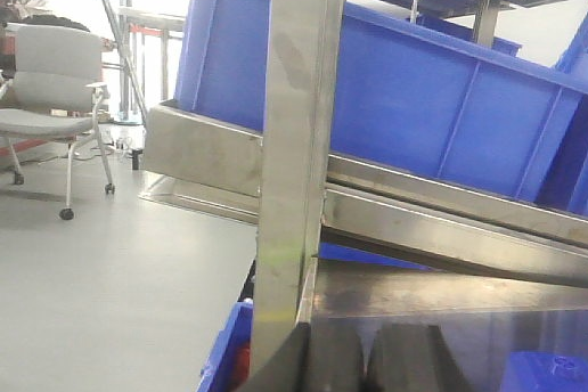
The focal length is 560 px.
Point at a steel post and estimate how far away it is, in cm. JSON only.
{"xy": [294, 154], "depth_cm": 53.5}
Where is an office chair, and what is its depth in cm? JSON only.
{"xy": [51, 91], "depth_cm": 271.8}
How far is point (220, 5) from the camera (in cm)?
58.7
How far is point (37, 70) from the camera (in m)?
2.673
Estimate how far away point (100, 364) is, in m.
1.622
